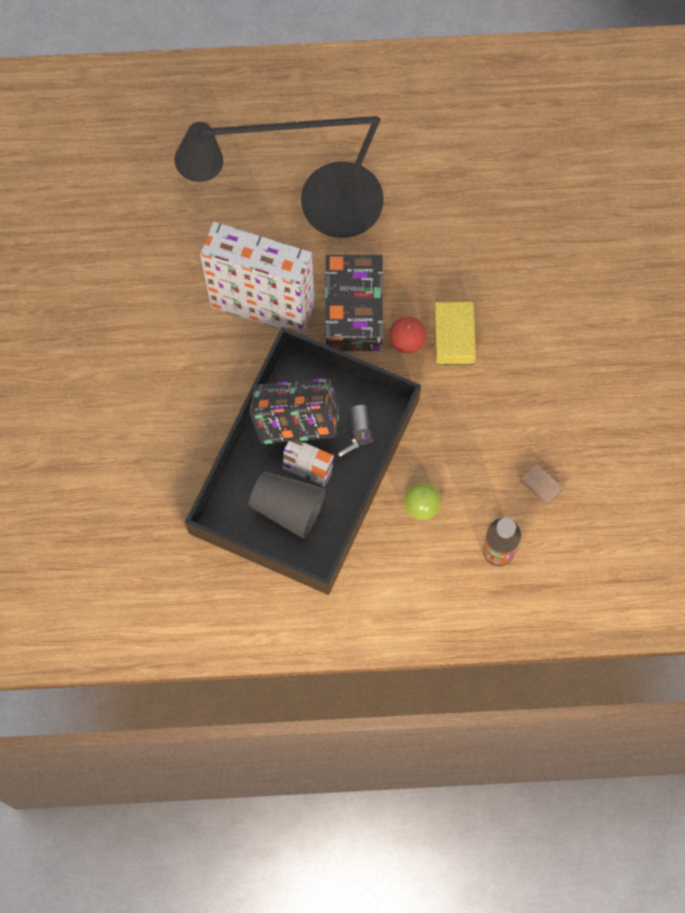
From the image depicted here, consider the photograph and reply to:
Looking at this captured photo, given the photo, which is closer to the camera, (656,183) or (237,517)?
(237,517)

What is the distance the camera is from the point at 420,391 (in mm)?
2887

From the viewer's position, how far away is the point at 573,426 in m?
2.91

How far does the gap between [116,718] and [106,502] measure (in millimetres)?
748

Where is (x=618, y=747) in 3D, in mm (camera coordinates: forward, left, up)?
(2988, -488, -515)

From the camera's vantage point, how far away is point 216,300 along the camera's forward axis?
2.94m

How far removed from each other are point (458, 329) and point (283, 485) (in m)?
0.42

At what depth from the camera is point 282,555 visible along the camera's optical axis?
2839mm

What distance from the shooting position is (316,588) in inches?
110.87

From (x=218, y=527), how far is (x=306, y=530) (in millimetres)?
150

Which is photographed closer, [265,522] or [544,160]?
[265,522]

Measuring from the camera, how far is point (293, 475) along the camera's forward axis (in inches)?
113.46

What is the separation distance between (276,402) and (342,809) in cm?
101.8

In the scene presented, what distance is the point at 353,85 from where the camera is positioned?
3.12m

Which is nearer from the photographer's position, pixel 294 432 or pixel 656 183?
pixel 294 432

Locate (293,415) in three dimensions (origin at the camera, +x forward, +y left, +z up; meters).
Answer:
(2.771, 0.080, 0.068)

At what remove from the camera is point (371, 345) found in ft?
9.60
